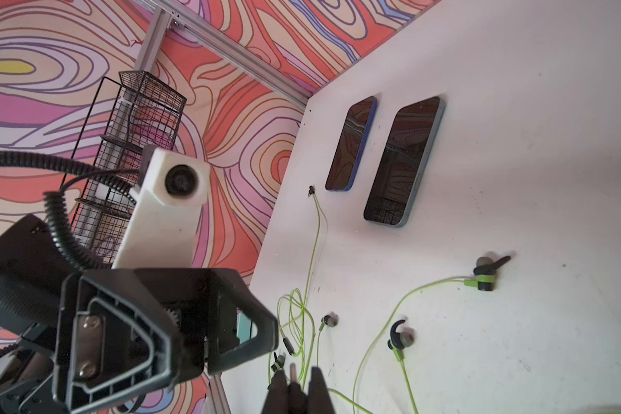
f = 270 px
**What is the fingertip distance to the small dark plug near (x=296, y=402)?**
About 1.7 cm

